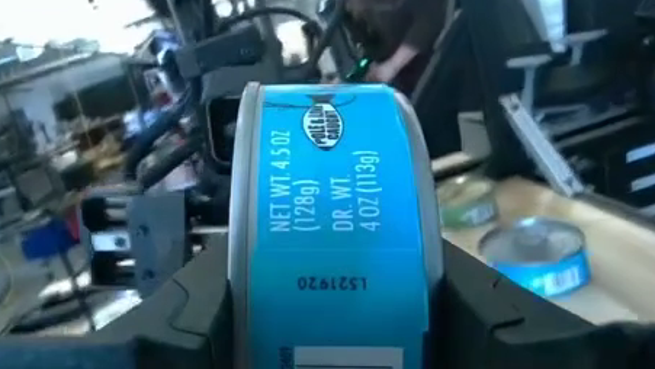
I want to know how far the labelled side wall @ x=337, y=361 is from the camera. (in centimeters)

roughly 7.4 centimeters

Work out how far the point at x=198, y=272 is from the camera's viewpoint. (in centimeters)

roughly 7.6 centimeters

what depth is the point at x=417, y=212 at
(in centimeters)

roughly 8.0 centimeters

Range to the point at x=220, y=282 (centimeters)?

roughly 7.3 centimeters

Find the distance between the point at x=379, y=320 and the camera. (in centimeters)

roughly 7.4 centimeters

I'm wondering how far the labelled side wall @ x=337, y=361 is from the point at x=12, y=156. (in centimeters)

roughly 442.3 centimeters

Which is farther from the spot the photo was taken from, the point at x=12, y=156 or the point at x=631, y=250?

the point at x=12, y=156

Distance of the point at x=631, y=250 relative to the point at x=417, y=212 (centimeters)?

roughly 44.0 centimeters

